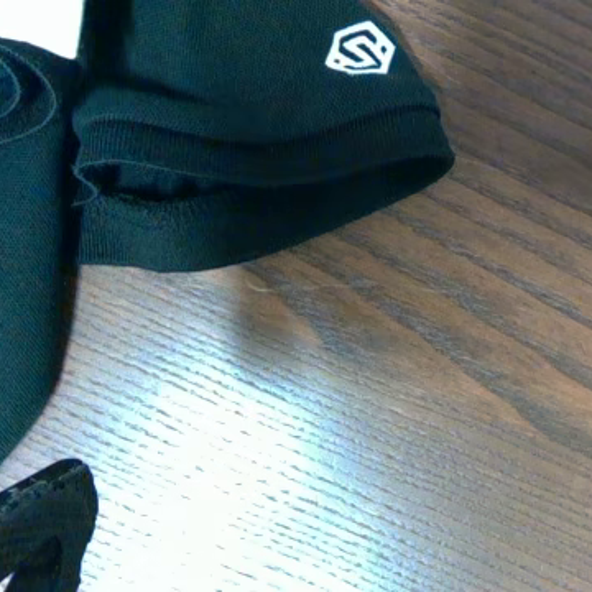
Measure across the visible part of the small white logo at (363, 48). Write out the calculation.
True span ≈ 1.6 cm
Edges: (335, 40), (391, 57)
Apparent span = √((391 − 335)² + (57 − 40)²) = 59 px
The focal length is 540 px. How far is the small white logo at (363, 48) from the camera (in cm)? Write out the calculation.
Distance from the camera = focal length × true span ÷ apparent span = 540 × 1.6 ÷ 59 = 14.6 cm
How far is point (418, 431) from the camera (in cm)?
16.9
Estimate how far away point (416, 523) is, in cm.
17.2
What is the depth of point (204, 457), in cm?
16.9
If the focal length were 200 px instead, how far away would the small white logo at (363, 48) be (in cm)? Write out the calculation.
Distance from the camera = focal length × true span ÷ apparent span = 200 × 1.6 ÷ 59 = 5.4 cm
